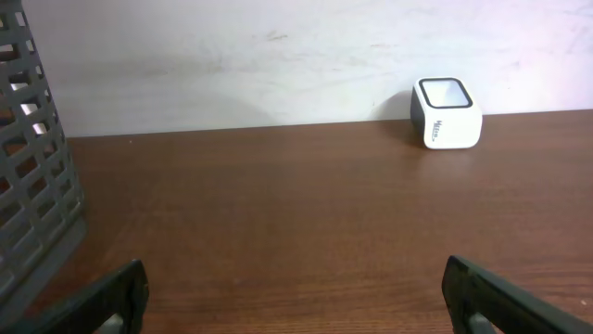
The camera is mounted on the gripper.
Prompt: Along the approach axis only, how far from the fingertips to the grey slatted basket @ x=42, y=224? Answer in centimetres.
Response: 16.8

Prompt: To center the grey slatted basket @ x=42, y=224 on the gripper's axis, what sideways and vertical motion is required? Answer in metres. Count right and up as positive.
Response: [-0.251, -0.106]

